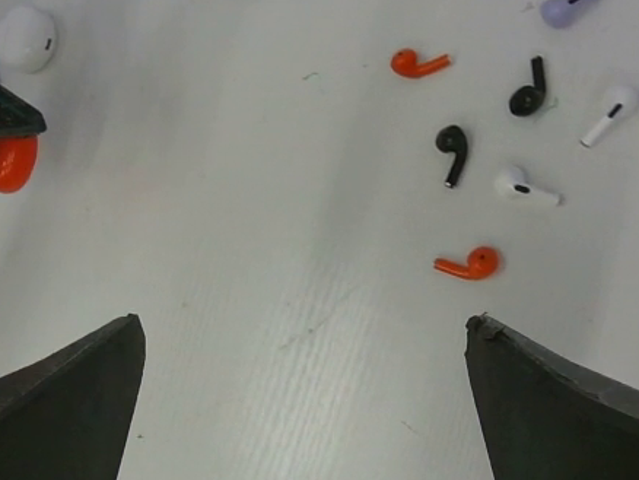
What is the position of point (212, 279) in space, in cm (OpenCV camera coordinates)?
(-6.6, 2.4, 34.7)

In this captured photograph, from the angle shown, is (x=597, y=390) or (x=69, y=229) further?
(x=69, y=229)

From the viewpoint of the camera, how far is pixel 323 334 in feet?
1.038

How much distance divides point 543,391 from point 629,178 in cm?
21.4

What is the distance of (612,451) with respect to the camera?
3.08 inches

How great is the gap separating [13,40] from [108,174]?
133mm

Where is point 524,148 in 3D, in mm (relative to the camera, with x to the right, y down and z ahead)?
(105, -47, 295)

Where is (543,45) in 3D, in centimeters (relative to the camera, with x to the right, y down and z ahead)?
(11.6, -10.1, 30.1)

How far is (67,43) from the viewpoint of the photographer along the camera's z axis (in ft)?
1.382

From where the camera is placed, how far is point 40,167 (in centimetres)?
41.2

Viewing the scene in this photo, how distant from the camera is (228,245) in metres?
0.346

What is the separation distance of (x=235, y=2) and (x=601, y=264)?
0.891 feet

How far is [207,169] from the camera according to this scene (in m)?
0.360

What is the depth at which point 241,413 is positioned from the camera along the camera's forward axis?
0.326 meters

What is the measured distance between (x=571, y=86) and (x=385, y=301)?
0.145 m

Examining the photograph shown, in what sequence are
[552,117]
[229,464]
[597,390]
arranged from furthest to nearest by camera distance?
[229,464]
[552,117]
[597,390]

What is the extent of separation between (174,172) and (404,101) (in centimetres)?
15.3

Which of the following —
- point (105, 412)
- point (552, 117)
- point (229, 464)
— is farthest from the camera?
point (229, 464)

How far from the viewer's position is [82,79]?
0.410 m

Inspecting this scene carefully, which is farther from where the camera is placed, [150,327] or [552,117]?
[150,327]

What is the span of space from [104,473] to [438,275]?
0.214 metres

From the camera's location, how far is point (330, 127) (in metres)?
0.336

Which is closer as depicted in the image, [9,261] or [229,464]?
[229,464]
